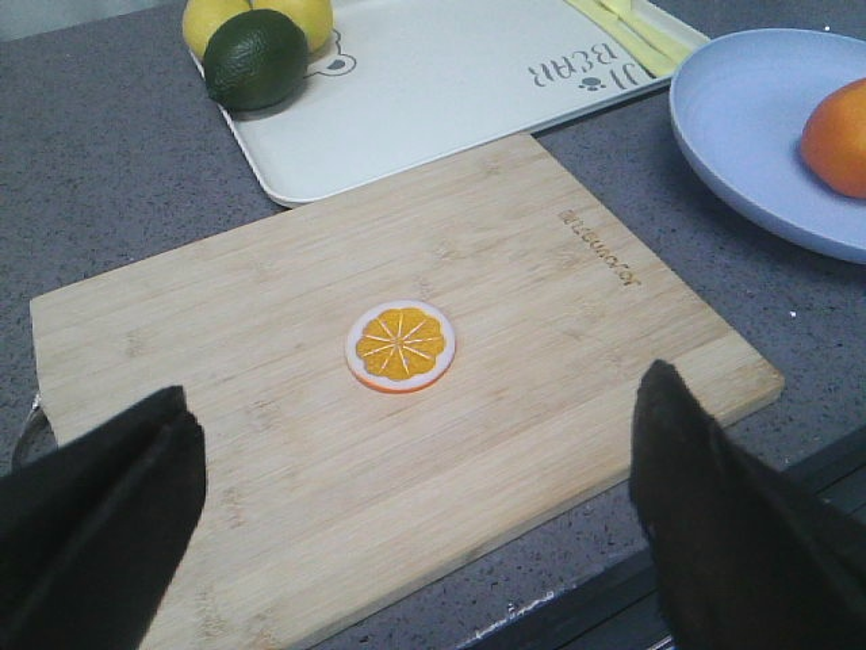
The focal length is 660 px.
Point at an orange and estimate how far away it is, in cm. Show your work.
Pixel: (834, 132)
Endpoints: (832, 92), (832, 187)
Size in the image = 187 - 92 = 95 px
Physical size ≈ 5.8 cm
Depth = focal length * physical size / size in the image = 660 * 5.8 / 95 = 40.3 cm
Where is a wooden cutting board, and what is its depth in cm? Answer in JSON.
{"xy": [353, 493], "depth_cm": 29.6}
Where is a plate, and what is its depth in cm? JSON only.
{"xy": [747, 91], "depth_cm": 50.0}
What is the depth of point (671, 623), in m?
0.092
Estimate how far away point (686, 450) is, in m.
0.089
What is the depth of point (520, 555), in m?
0.285
